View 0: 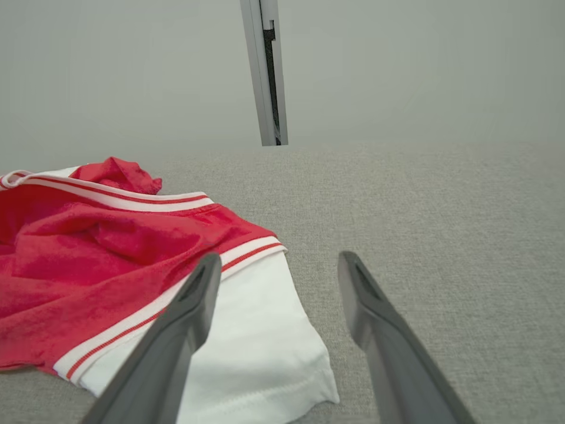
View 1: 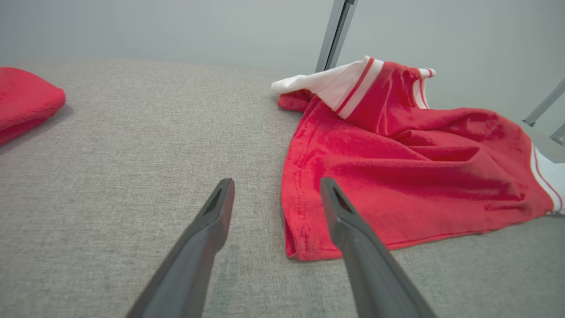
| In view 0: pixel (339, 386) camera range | 147 mm |
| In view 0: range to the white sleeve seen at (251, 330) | 165 mm |
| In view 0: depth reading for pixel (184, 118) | 658 mm |
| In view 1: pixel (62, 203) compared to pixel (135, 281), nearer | pixel (135, 281) |
